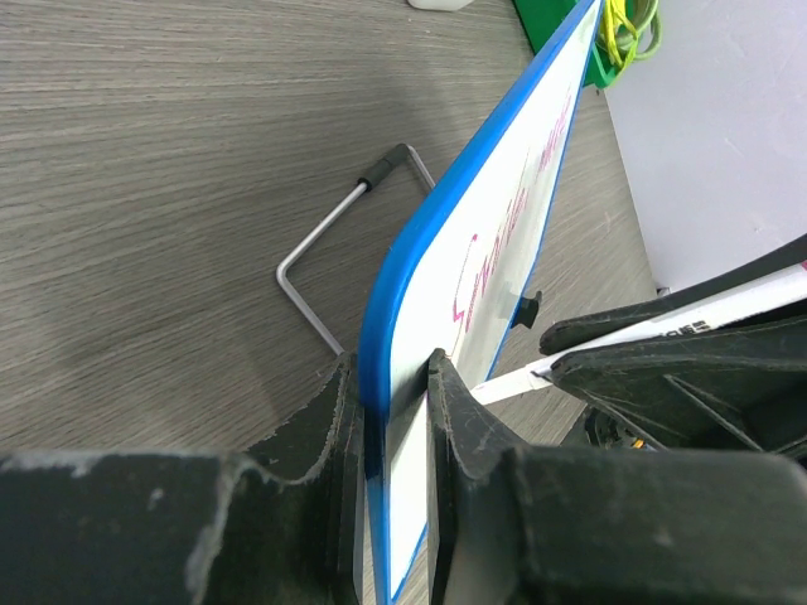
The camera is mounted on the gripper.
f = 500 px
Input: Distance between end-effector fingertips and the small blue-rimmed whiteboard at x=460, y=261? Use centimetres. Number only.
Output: 3.7
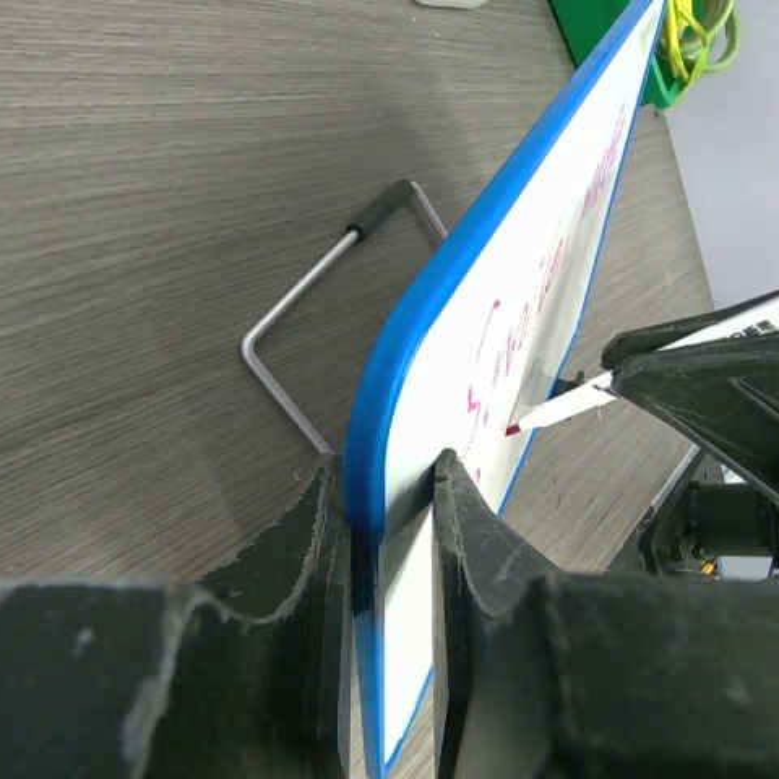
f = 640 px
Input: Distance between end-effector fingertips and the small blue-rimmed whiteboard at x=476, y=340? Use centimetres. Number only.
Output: 3.6
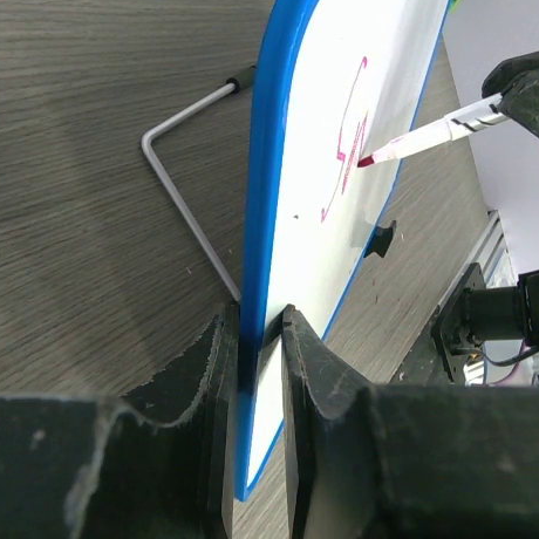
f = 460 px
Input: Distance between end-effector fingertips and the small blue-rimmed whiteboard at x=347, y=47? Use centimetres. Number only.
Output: 8.3
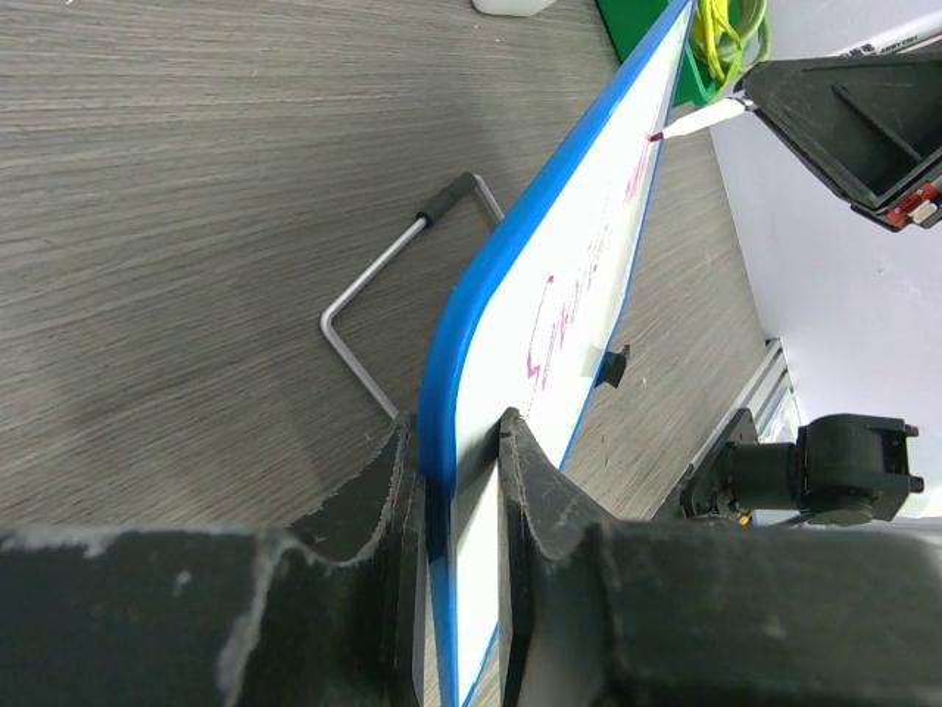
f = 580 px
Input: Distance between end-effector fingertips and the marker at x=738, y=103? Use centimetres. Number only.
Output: 21.9
